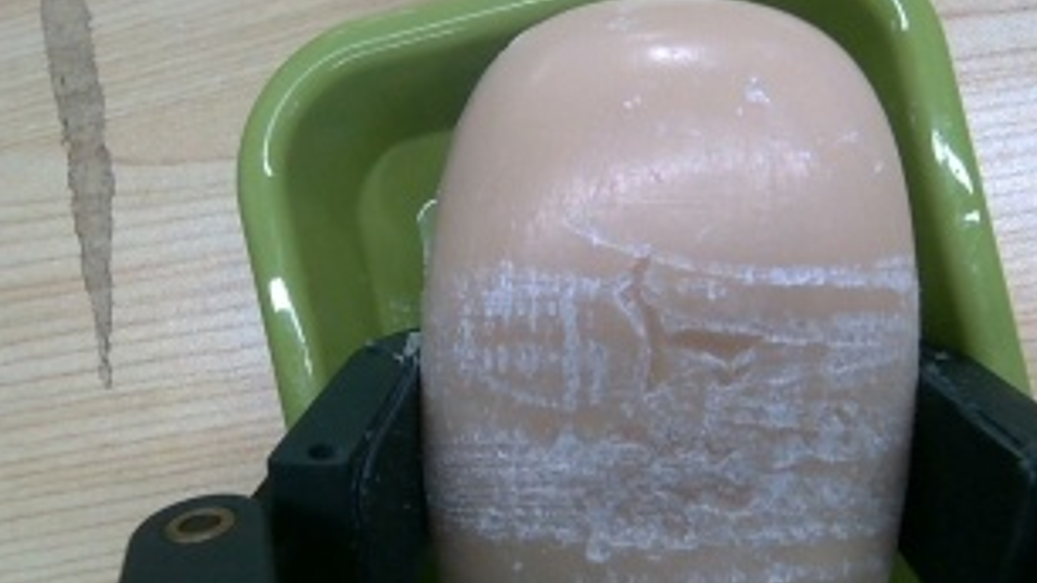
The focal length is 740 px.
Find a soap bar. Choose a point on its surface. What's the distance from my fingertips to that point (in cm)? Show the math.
Where the fingertips would meet: pixel (642, 422), depth ≈ 11.4 cm
Soap bar: pixel (672, 364), depth ≈ 6.9 cm
Ahead = object depth - fingertip depth = 6.9 - 11.4 = -4.5 cm
Right of the fingertips ≈ -0.1 cm
Down from the fingertips ≈ -0.8 cm
Straight-line distance = √(ahead² + right² + down²) = √((-4.5)² + (-0.1)² + (-0.8)²) = 4.6 cm
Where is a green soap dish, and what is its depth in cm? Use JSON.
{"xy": [360, 99], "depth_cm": 10.4}
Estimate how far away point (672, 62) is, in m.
0.073
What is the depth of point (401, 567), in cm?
7.7
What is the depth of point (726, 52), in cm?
7.4
